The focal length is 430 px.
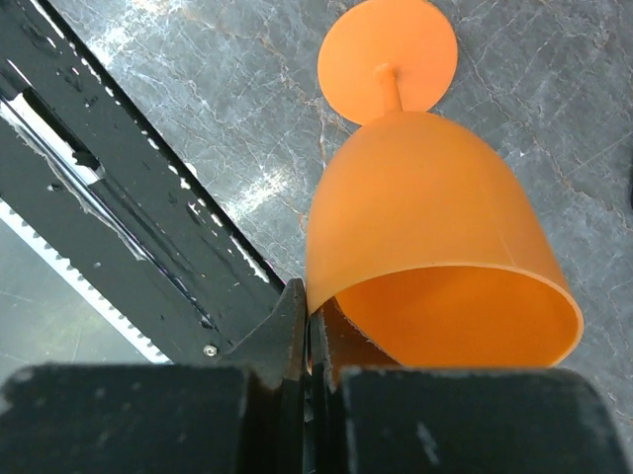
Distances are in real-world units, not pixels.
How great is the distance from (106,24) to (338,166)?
205 mm

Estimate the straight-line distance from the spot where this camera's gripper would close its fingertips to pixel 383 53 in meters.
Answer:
0.136

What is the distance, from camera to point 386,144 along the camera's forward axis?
5.31 inches

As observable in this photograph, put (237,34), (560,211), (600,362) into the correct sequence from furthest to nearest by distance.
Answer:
1. (600,362)
2. (560,211)
3. (237,34)

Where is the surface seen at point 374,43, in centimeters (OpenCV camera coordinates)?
(2.9, -9.7, 21.5)

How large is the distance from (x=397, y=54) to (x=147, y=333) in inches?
10.75

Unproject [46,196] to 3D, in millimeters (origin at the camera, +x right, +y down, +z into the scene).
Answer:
(-188, -29, 295)

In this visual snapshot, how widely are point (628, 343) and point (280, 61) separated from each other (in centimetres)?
35.6

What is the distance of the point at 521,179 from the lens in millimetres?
298

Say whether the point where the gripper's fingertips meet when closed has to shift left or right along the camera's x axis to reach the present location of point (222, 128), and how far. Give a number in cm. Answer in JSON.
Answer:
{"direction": "left", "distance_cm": 6.0}

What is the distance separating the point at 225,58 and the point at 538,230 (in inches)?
8.58

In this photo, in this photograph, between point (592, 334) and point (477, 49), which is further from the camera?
point (592, 334)

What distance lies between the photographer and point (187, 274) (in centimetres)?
32.2

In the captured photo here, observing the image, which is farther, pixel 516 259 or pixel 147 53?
pixel 147 53

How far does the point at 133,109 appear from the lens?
0.913 feet

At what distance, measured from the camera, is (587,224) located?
0.312m

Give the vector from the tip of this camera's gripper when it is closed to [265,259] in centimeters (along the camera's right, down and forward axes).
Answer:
(-3.5, -0.1, 17.0)

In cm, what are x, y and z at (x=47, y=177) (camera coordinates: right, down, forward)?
(-18.4, -4.1, 29.0)

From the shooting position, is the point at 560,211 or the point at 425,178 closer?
the point at 425,178

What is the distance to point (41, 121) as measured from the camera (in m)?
0.277

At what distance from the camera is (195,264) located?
319 mm

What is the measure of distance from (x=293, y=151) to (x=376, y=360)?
22.6 centimetres

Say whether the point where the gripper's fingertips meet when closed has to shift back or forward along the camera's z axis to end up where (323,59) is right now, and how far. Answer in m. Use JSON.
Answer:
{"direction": "forward", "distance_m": 0.074}

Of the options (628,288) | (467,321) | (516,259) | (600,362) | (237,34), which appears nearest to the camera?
(516,259)

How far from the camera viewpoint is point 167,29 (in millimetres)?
258

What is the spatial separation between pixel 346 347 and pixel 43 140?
0.931ft

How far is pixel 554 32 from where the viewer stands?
0.262 meters
